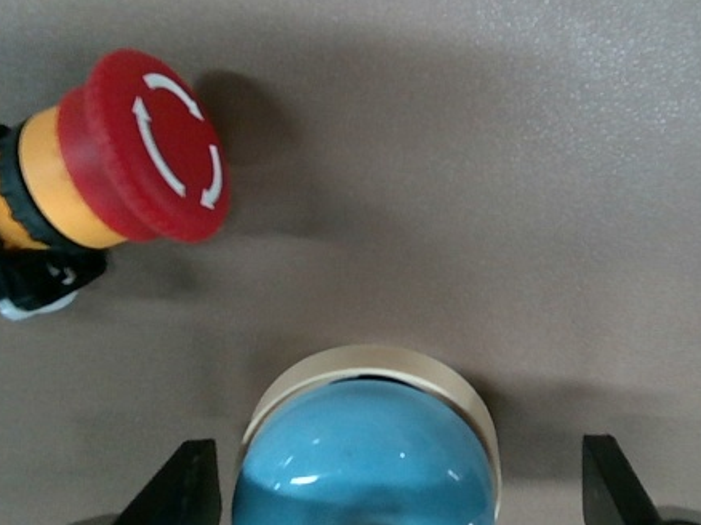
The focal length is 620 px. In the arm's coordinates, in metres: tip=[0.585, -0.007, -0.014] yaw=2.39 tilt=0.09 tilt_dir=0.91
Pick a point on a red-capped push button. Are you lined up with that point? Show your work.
Red-capped push button: pixel (140, 141)
Where the gripper would land: (399, 448)
Offset right in the image ≈ -0.041 m
Offset up in the image ≈ 0.085 m
Image right, in the arm's axes = (cos(yaw), sin(yaw)) = (cos(2.39), sin(2.39)) = (-0.731, 0.683)
Image up, in the arm's axes = (-sin(yaw), cos(yaw)) = (-0.683, -0.731)
Move = offset right * image right + offset up * image up = -0.041 * (-0.731, 0.683) + 0.085 * (-0.683, -0.731) = (-0.028, -0.090) m
Goal = tip + move = (0.585, -0.007) + (-0.028, -0.090) = (0.557, -0.097) m
Length of the move = sqrt((-0.028)^2 + (-0.090)^2) = 0.094 m
Lined up (within 0.02 m)? 0.094 >= 0.02, so no
